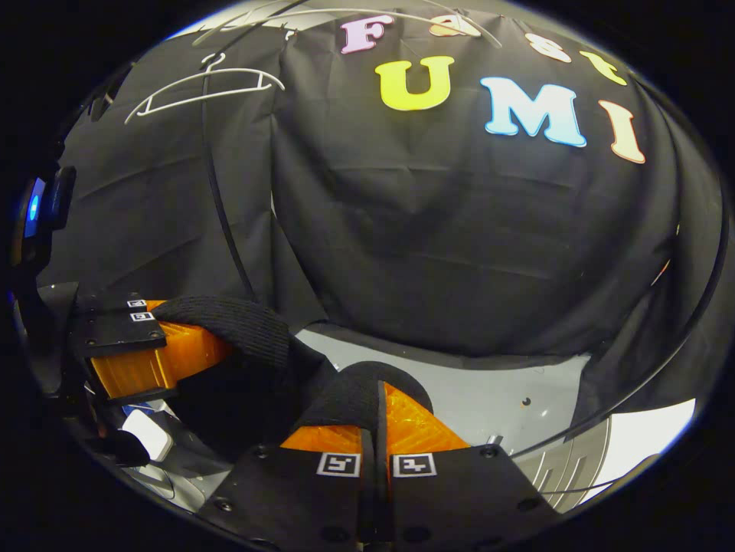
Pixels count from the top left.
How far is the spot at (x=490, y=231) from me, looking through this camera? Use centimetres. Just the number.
66.2

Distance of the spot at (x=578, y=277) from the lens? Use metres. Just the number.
0.584

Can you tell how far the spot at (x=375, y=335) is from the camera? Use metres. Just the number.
1.058

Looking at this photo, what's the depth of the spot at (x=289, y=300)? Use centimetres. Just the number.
110.3

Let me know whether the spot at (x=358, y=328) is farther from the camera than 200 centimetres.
no

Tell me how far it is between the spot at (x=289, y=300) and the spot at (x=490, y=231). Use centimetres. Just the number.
90.7

